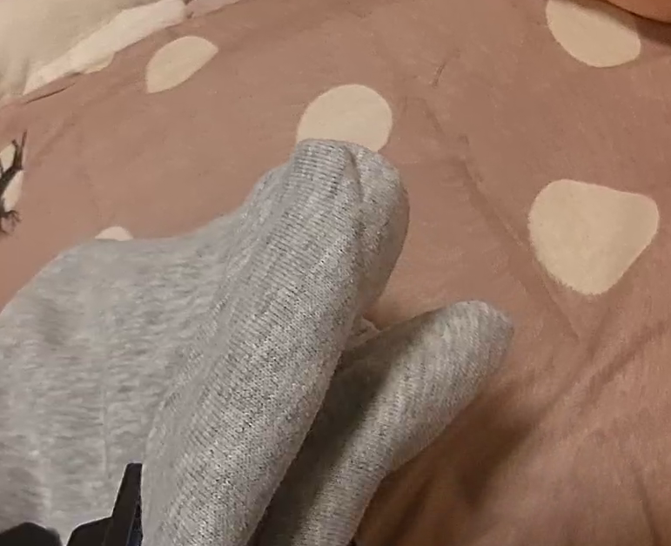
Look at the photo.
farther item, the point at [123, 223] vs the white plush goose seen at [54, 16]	The white plush goose seen at [54, 16].
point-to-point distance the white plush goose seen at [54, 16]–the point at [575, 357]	668 mm.
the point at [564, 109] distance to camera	278 mm.
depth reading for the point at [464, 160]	282 mm.
